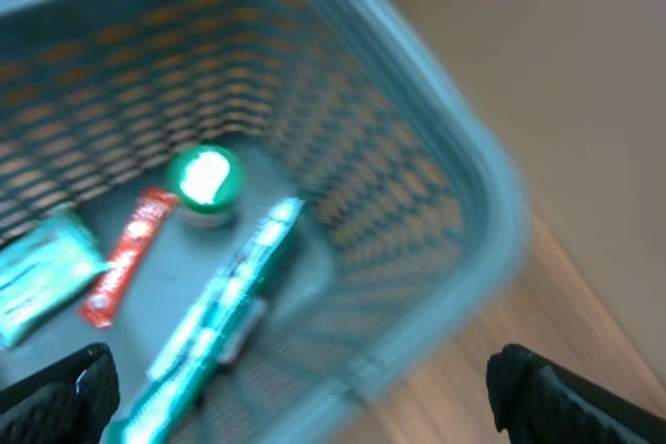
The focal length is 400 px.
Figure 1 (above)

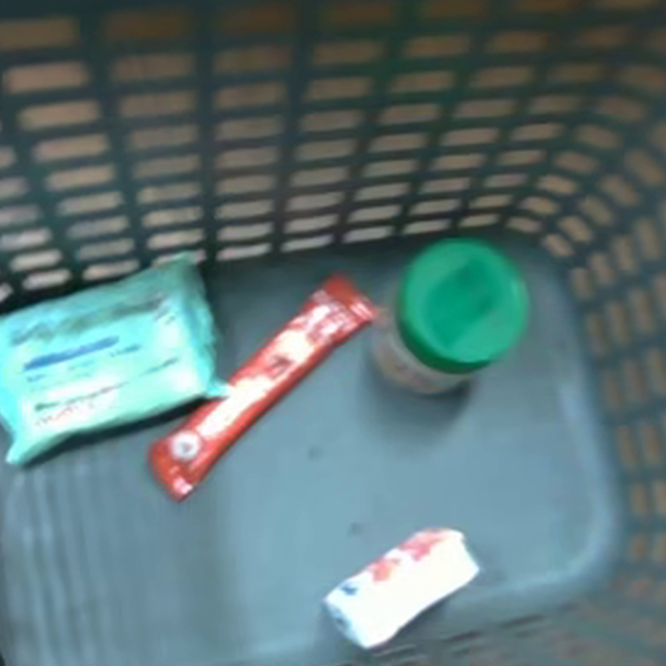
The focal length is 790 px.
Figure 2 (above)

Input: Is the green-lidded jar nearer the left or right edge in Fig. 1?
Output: left
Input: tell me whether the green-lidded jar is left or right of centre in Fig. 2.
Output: right
